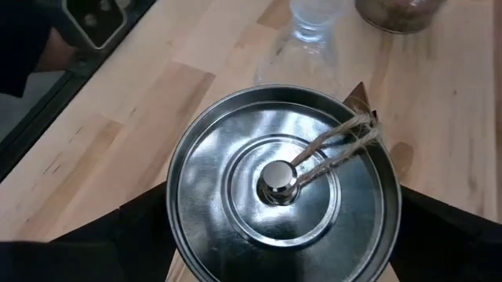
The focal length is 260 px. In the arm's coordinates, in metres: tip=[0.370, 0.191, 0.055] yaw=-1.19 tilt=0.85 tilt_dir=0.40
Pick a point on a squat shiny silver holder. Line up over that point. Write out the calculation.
Squat shiny silver holder: at (274, 157)
Spot straight below the gripper: (280, 185)
Offset right in the image: about -0.003 m
Offset up in the image: about 0.002 m
Image right, in the arm's axes = (cos(yaw), sin(yaw)) = (cos(-1.19), sin(-1.19)) = (0.372, -0.928)
Image up, in the arm's axes = (-sin(yaw), cos(yaw)) = (0.928, 0.372)
Move = offset right * image right + offset up * image up = -0.003 * (0.372, -0.928) + 0.002 * (0.928, 0.372) = (0.001, 0.004) m
Target = tip + move = (0.370, 0.191) + (0.001, 0.004) = (0.371, 0.195) m
Distance to move = sqrt(0.001^2 + 0.004^2) = 0.004 m
Lined up to begin with (within 0.02 m)? 0.004 < 0.02, so yes
